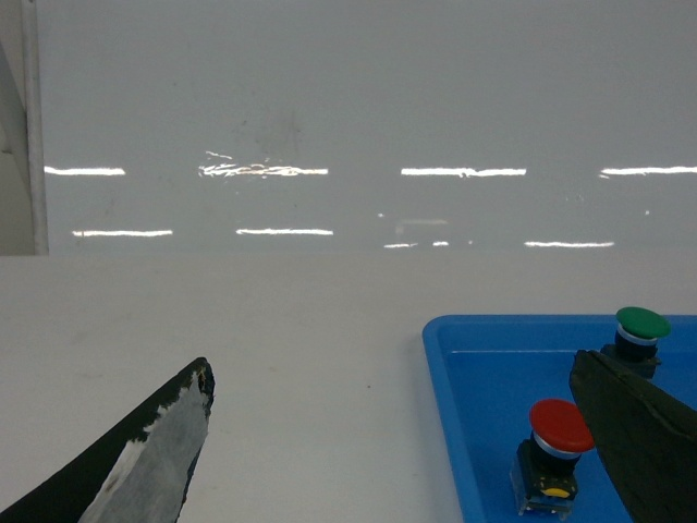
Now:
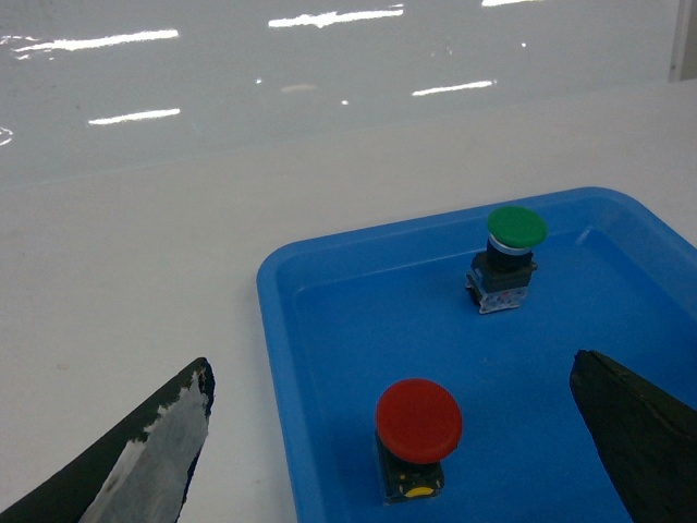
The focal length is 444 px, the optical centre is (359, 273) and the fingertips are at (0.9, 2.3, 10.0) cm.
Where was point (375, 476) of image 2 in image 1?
[511, 494]
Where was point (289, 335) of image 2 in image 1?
[449, 374]
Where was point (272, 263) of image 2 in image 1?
[434, 325]
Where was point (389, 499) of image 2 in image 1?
[526, 505]
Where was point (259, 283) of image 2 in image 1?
[424, 338]
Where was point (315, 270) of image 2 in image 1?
[465, 339]
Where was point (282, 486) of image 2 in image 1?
[440, 495]
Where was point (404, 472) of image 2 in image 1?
[544, 475]
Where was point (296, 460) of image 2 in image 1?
[459, 467]
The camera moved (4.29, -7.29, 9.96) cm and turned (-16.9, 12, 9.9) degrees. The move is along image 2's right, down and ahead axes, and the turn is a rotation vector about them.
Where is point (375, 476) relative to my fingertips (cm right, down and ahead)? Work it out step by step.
Match in image 1: (511, 494)
Lens distortion: small
With the camera's turn undone = (511, 494) rotated by (16.9, -12, -9.9) degrees = (425, 324)
Disparity in y = 324 - 476 = -152 px
Pixels from centre = 324 - 273 = 51 px
Depth = (focal length · move down - pixels from centre · move ahead) / disparity = (444 · (-7.29) - 51 · 9.96) / (-152) = (-3236.76 - 507.96) / (-152) = -3744.72 / (-152) = 24.6 cm
Right of the camera = (x - centre x) · depth / focal length = (375 - 359) · 24.6 / 444 = 0.9 cm
Down from the camera = (y - centre y) · depth / focal length = (476 - 273) · 24.6 / 444 = 11.2 cm
From the fingertips = (right, down, depth) - fingertips = (0.9, 11.2, 24.6) - (0.9, 2.3, 10.0) = (0.0, 8.9, 14.6) cm
If I closed now, would that point be between the fingertips? no
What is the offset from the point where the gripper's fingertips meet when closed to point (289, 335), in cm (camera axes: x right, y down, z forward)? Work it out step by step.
Match in image 1: (449, 374)
Lens distortion: small
With the camera's turn undone = (449, 374) rotated by (16.9, -12, -9.9) degrees = (358, 232)
Disparity in y = 232 - 335 = -103 px
Pixels from centre = 232 - 273 = -41 px
Depth = (focal length · move down - pixels from centre · move ahead) / disparity = (444 · (-7.29) - (-41) · 9.96) / (-103) = (-3236.76 - (-408.36)) / (-103) = -2828.4 / (-103) = 27.5 cm
Right of the camera = (x - centre x) · depth / focal length = (289 - 359) · 27.5 / 444 = -4.3 cm
Down from the camera = (y - centre y) · depth / focal length = (335 - 273) · 27.5 / 444 = 3.8 cm
From the fingertips = (right, down, depth) - fingertips = (-4.3, 3.8, 27.5) - (0.9, 2.3, 10.0) = (-5.2, 1.5, 17.5) cm
If I closed now, would that point be between the fingertips? no
